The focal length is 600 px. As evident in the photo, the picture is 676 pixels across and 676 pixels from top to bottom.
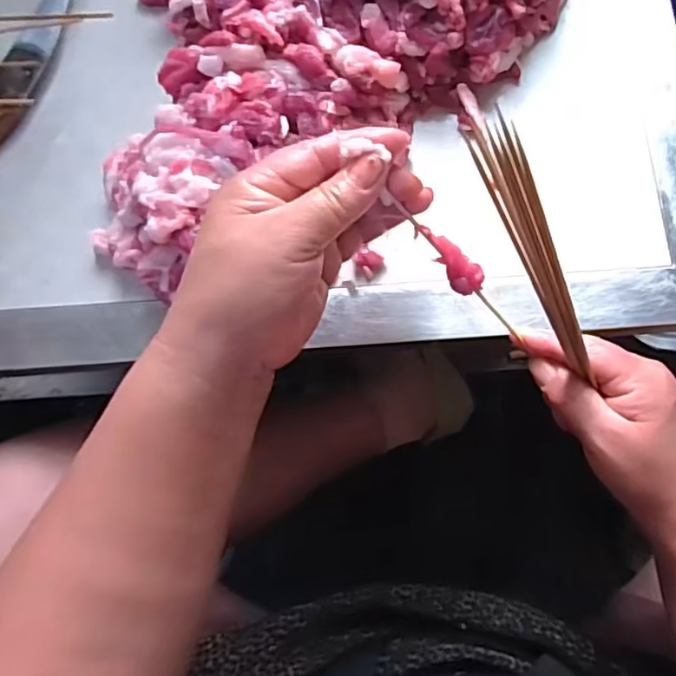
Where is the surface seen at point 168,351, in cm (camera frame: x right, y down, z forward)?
(-6.8, 0.3, 28.1)

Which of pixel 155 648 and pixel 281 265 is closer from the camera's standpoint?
pixel 281 265

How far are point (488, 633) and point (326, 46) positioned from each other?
1.332 feet

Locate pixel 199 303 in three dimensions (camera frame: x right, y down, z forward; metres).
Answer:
(-0.055, -0.017, 0.273)

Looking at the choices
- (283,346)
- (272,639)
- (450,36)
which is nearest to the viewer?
(283,346)

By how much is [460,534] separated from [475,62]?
0.616 metres

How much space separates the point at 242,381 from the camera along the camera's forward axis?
29.2 centimetres

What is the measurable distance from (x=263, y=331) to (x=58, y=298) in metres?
0.194

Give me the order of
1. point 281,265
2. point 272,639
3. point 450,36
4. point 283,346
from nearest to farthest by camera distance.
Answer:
1. point 281,265
2. point 283,346
3. point 450,36
4. point 272,639

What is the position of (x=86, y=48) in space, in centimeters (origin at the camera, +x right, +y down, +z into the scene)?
(-17.6, -21.2, 45.3)

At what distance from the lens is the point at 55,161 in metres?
0.447

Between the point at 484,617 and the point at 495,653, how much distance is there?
0.027 meters

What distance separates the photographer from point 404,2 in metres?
0.362

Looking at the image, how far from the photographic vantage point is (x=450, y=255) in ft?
1.006

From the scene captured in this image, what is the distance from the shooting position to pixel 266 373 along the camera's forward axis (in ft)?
0.996

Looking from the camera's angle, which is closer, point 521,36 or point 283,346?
point 283,346

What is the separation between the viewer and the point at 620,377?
308 mm

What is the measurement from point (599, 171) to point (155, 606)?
35.0 centimetres

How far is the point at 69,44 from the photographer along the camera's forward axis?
45.4 centimetres

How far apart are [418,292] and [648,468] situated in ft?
0.547

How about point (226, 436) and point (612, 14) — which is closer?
point (226, 436)

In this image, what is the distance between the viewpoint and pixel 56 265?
42.5 cm

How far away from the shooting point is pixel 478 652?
414mm
